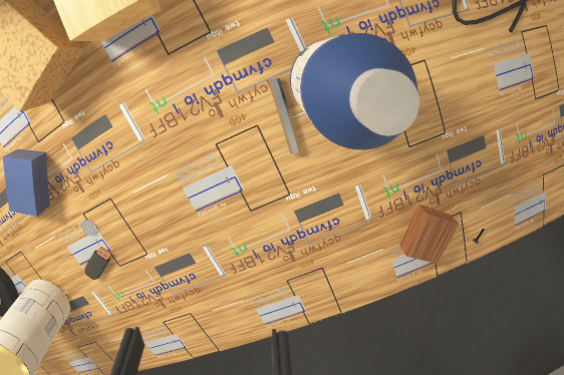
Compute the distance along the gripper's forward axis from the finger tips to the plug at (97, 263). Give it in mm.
202 mm.

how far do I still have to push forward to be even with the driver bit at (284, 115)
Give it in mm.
200 mm.

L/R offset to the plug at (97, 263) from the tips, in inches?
6.0 in to the left.

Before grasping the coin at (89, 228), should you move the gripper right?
Nope.

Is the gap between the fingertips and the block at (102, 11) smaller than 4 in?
Nope.

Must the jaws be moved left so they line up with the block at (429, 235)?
Nope.

